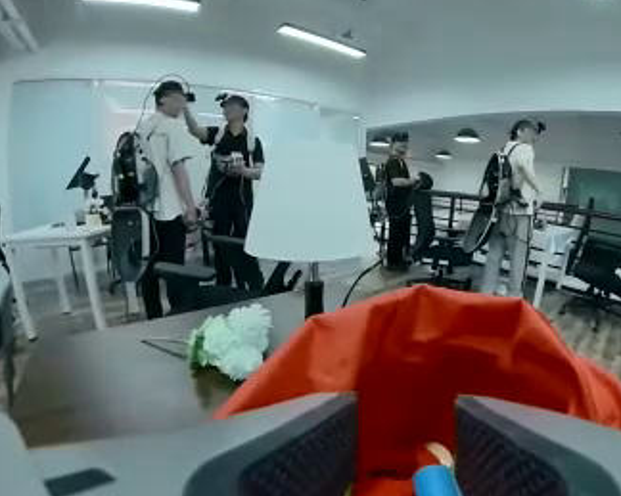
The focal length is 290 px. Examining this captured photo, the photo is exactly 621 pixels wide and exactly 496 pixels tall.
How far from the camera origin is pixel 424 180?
8.650 ft

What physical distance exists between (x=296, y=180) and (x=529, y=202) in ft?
6.91

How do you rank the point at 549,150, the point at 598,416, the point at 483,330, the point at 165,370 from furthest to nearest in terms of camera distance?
the point at 549,150
the point at 165,370
the point at 483,330
the point at 598,416

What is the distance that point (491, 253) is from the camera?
1999mm

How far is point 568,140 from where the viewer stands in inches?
128.61

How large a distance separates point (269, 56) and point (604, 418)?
5331 millimetres

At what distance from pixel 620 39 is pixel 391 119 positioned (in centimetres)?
369.9

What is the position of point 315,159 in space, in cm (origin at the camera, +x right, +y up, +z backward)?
(0.4, 13.0, -42.7)

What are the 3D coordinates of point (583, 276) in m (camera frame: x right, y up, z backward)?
(2.416, -0.256, -1.820)

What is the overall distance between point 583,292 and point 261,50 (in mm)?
5574

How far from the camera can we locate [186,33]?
375.6cm

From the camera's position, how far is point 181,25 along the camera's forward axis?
3.69 m

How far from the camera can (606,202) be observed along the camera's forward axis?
9.625 ft

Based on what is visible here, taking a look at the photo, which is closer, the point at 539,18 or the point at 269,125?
the point at 539,18

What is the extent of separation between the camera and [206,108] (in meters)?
4.17

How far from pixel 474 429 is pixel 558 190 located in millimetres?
5442

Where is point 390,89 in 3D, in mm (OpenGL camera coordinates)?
(1265, 2871, -4682)

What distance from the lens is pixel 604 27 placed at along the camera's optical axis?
1.60 metres

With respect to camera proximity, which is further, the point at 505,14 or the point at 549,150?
the point at 549,150

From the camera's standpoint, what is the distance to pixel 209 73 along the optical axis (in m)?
4.08

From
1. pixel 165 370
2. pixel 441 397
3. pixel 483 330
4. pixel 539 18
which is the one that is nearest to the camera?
pixel 483 330

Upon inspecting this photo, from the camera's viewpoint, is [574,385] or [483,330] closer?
[574,385]

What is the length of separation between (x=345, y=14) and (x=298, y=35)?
1.04 metres
